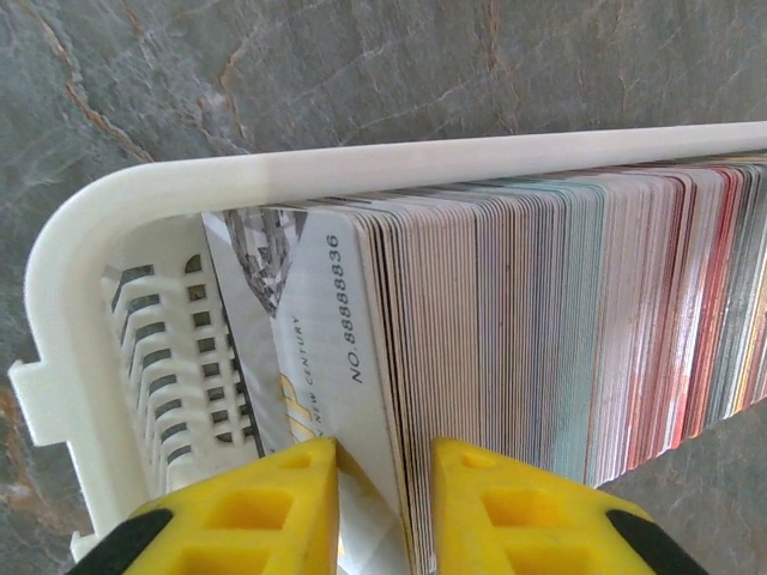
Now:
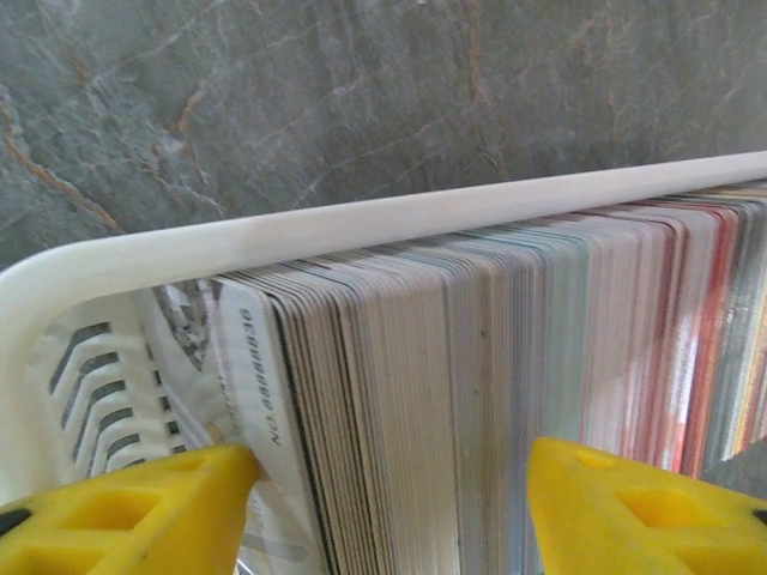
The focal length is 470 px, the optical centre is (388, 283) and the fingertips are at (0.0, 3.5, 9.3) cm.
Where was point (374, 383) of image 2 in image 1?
[410, 307]
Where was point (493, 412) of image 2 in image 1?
[514, 345]
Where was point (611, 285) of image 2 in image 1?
[625, 230]
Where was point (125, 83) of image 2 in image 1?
[174, 37]
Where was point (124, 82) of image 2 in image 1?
[173, 36]
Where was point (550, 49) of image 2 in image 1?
[565, 23]
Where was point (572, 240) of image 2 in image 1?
[590, 187]
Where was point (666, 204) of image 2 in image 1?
[676, 165]
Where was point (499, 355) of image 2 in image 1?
[521, 288]
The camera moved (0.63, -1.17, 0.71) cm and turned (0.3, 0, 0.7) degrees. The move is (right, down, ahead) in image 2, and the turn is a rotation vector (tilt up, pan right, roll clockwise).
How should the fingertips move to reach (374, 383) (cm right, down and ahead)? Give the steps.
Match in image 1: (410, 307)
Lens distortion: small
Corrected for the turn = (410, 307) rotated by (-0.3, 0, -0.7) degrees = (410, 309)
Disparity in y = 309 - 383 = -74 px
Pixels from centre = 309 - 283 = 26 px
Depth = (focal length * move down - pixels from centre * move ahead) / disparity = (470 * (-1.17) - 26 * 0.71) / (-74) = (-549.9 - 18.46) / (-74) = -568.36 / (-74) = 7.7 cm
Right of the camera = (x - centre x) * depth / focal length = (374 - 388) * 7.7 / 470 = -0.2 cm
Down from the camera = (y - centre y) * depth / focal length = (383 - 283) * 7.7 / 470 = 1.6 cm
Offset = (right, down, depth) - fingertips = (-0.2, 1.6, 7.7) - (0.0, 3.5, 9.3) = (-0.2, -1.9, -1.6) cm
Between the fingers? no
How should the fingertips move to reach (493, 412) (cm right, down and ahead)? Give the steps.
Match in image 1: (514, 345)
Lens distortion: small
Corrected for the turn = (514, 345) rotated by (-0.3, 0, -0.7) degrees = (515, 346)
Disparity in y = 346 - 412 = -66 px
Pixels from centre = 346 - 283 = 63 px
Depth = (focal length * move down - pixels from centre * move ahead) / disparity = (470 * (-1.17) - 63 * 0.71) / (-66) = (-549.9 - 44.73) / (-66) = -594.63 / (-66) = 9.0 cm
Right of the camera = (x - centre x) * depth / focal length = (493 - 388) * 9.0 / 470 = 2.0 cm
Down from the camera = (y - centre y) * depth / focal length = (412 - 283) * 9.0 / 470 = 2.5 cm
Offset = (right, down, depth) - fingertips = (2.0, 2.5, 9.0) - (0.0, 3.5, 9.3) = (2.0, -1.0, -0.3) cm
Between the fingers? maybe
